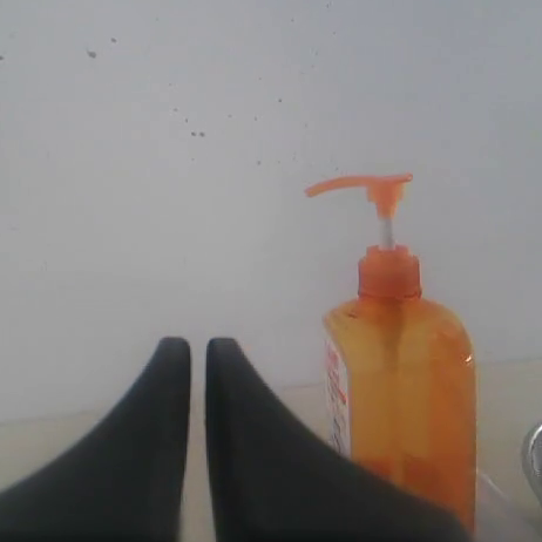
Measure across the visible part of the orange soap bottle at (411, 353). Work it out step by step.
Actual span ~ 8.7 cm
Edges: (327, 361), (473, 348)
Span in pixels = sqrt((473 - 327)**2 + (361 - 348)**2) = 147 px
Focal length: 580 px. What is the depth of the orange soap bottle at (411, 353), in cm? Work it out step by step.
Distance from the camera = focal length * actual span / span in pixels = 580 * 8.7 / 147 = 34.3 cm
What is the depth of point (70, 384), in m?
0.646
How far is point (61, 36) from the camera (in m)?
0.574
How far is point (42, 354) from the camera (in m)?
0.635
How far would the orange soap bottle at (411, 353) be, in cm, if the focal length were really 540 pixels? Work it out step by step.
Distance from the camera = focal length * actual span / span in pixels = 540 * 8.7 / 147 = 32.0 cm
